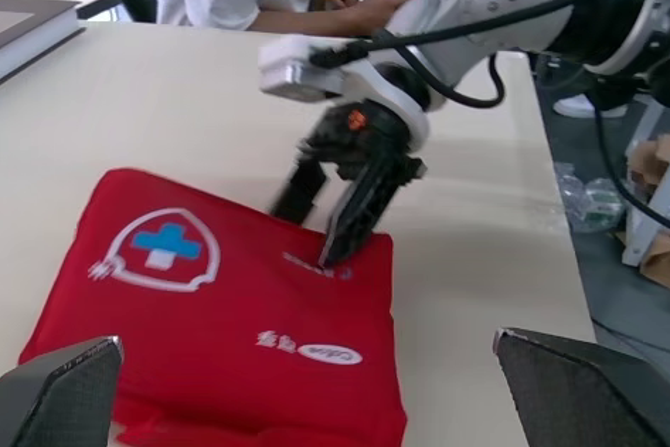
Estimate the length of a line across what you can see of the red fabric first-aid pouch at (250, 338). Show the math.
Actual size ≈ 16.3 cm
Edge pixels: (52, 286), (395, 376)
Size in pixels = √((395 − 52)² + (376 − 286)²) = 355 px
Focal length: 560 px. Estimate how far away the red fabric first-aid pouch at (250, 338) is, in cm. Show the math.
Depth = focal length × actual size / size in pixels = 560 × 16.3 / 355 = 25.7 cm
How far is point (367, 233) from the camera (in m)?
0.316
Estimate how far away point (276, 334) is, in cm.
25.6
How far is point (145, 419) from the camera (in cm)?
23.8
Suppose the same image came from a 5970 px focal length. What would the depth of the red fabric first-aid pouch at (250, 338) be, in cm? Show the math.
Depth = focal length × actual size / size in pixels = 5970 × 16.3 / 355 = 274.1 cm
